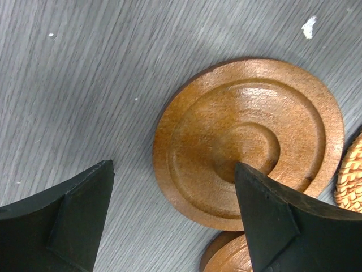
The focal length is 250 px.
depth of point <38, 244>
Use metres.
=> 0.069 meters, roughly.
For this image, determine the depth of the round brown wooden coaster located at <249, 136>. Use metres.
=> 0.142 meters from the camera.
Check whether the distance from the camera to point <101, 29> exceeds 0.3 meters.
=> No
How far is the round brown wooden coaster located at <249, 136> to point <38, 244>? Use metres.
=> 0.113 meters
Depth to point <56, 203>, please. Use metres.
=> 0.082 meters.
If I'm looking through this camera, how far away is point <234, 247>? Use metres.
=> Maybe 0.171 meters.
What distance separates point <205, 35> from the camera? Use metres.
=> Approximately 0.125 meters.
